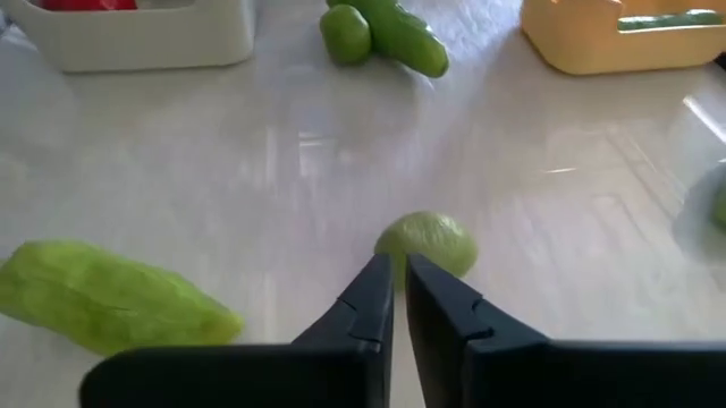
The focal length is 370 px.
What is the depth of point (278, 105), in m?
0.320
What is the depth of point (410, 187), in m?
0.273
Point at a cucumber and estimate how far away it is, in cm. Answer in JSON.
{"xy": [406, 43], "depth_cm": 32.5}
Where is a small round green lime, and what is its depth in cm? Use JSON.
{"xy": [344, 24], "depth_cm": 32.7}
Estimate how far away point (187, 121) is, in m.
0.305
